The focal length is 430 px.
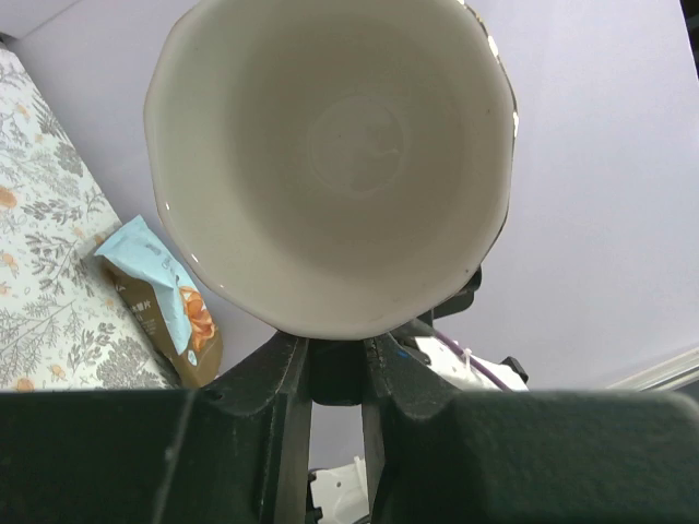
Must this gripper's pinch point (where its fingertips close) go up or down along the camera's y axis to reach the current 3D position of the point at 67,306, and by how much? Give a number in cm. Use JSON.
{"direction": "down", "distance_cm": 3.0}

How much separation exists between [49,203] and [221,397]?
24.32 inches

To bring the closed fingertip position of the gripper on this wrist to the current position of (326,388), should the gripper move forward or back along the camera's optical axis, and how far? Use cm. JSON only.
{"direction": "back", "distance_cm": 3.0}

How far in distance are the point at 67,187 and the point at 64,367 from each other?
0.288 meters

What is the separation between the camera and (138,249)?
61.7 cm

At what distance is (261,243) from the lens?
0.114 metres

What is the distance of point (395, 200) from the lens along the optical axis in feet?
0.391

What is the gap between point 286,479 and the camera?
0.064 meters

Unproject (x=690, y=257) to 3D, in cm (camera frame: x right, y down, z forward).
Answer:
(64.1, -1.6, 77.5)

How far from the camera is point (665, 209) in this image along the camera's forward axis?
0.750 meters

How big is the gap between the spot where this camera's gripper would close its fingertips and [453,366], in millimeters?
273

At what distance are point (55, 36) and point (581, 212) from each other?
92.2cm

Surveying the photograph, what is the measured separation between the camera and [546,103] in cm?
69.8

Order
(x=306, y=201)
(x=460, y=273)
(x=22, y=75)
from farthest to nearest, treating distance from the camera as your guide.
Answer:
(x=22, y=75), (x=306, y=201), (x=460, y=273)

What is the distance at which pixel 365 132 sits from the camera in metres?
0.122

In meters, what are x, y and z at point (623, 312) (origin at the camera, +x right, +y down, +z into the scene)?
(0.531, 0.088, 0.797)

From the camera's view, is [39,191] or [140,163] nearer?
[39,191]

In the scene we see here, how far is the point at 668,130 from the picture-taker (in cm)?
71.5

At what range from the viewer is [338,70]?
4.51 inches

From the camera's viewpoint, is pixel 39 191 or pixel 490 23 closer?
pixel 39 191

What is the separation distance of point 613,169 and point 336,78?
0.780 m

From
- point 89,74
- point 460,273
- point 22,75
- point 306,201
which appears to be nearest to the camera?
point 460,273

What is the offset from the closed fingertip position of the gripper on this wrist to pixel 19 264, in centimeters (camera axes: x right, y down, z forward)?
(-35.2, -1.9, 31.6)

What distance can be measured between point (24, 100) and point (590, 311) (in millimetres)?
997

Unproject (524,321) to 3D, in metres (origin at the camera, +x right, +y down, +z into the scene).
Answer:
(0.342, 0.103, 0.795)

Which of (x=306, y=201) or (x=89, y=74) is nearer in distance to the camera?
(x=306, y=201)

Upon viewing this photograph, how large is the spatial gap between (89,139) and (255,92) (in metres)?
0.737
